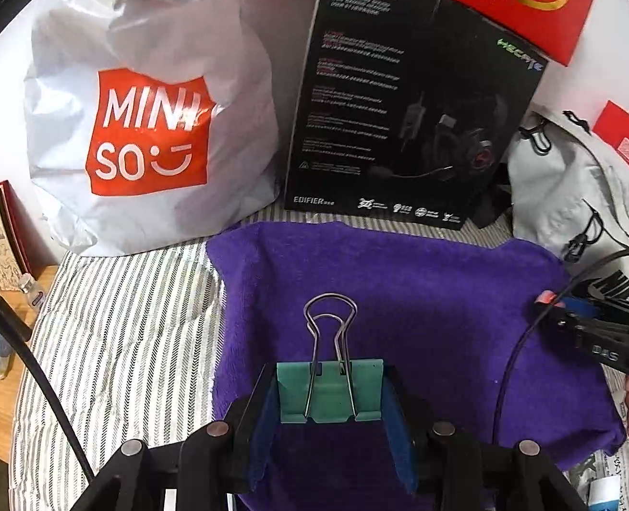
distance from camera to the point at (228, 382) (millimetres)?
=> 139 mm
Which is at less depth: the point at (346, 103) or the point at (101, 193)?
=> the point at (101, 193)
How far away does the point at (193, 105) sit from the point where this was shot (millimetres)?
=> 135 mm
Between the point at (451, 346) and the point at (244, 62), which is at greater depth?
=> the point at (451, 346)
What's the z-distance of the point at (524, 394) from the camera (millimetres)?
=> 181 mm
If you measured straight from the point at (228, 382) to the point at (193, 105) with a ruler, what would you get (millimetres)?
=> 148 mm
